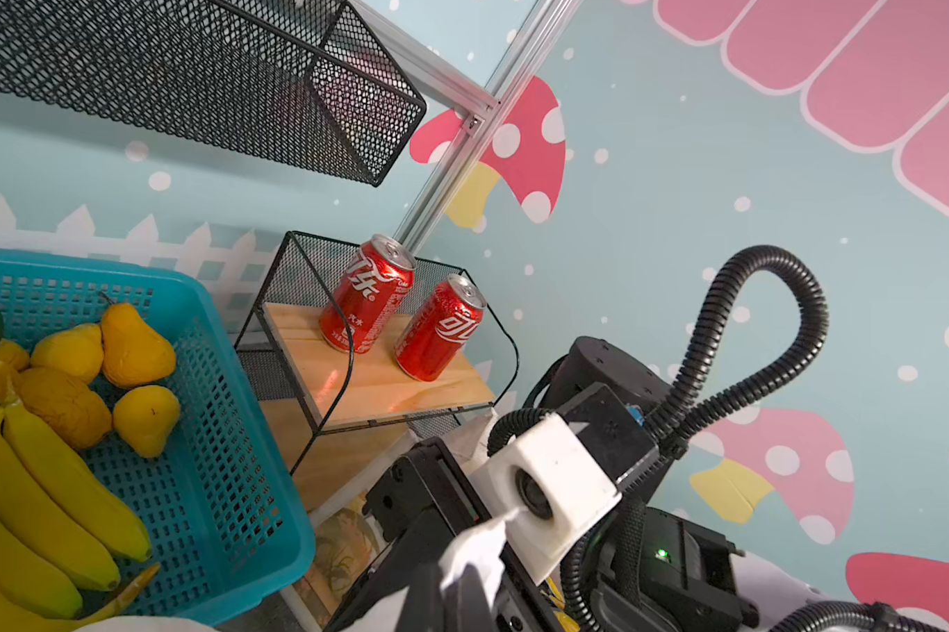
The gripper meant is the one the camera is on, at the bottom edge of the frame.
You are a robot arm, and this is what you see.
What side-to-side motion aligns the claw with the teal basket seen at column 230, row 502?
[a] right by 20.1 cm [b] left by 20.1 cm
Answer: [b]
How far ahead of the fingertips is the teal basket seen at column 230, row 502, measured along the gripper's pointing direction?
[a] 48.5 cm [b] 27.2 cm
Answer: [b]
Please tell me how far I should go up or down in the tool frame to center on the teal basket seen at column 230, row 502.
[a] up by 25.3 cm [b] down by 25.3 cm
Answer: [b]
